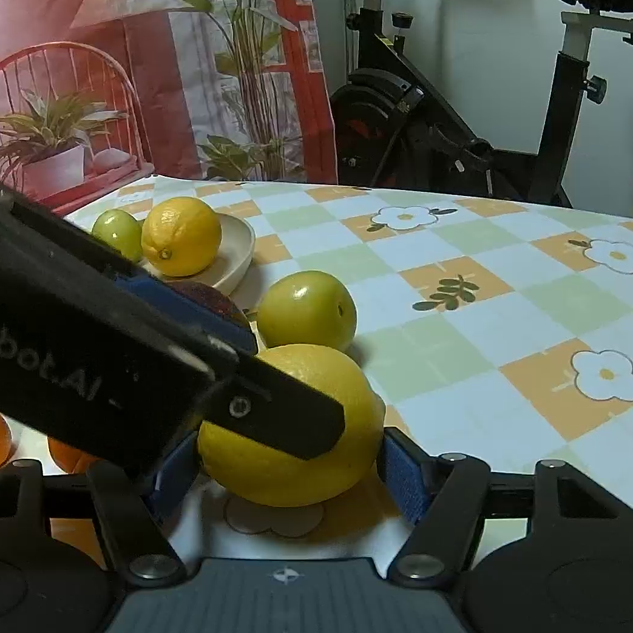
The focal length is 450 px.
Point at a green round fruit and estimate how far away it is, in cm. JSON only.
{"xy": [307, 306], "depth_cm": 19.5}
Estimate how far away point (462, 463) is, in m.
0.089
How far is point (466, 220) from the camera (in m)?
0.339
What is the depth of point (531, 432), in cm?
16.0
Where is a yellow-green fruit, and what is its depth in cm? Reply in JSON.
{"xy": [260, 474], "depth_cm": 11.5}
